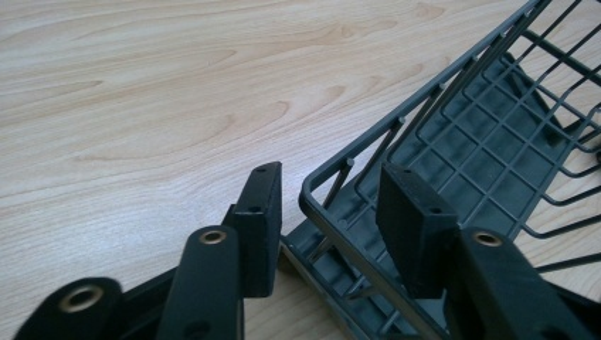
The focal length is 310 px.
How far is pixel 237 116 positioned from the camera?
0.718 feet

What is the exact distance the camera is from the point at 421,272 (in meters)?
0.075

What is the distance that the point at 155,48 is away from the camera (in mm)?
237

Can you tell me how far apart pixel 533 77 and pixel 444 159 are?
0.547 ft

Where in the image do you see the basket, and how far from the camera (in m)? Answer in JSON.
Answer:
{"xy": [488, 156], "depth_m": 0.231}

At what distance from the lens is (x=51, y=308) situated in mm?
52

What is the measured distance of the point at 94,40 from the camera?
0.231 metres

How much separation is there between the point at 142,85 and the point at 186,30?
6.6 centimetres

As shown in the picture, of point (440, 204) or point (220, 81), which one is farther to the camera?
point (220, 81)

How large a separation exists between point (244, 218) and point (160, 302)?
2.5cm

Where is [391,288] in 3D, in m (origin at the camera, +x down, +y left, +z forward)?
(0.031, -0.024, 0.079)

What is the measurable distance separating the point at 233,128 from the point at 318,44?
115 mm

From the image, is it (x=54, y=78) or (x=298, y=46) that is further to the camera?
(x=298, y=46)

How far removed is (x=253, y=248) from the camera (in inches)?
3.04

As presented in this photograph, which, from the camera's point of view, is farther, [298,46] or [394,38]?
[394,38]

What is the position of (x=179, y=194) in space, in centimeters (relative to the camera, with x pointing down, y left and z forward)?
(1.5, 7.3, 18.6)

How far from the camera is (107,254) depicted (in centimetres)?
16.4

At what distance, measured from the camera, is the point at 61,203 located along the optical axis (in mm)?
172
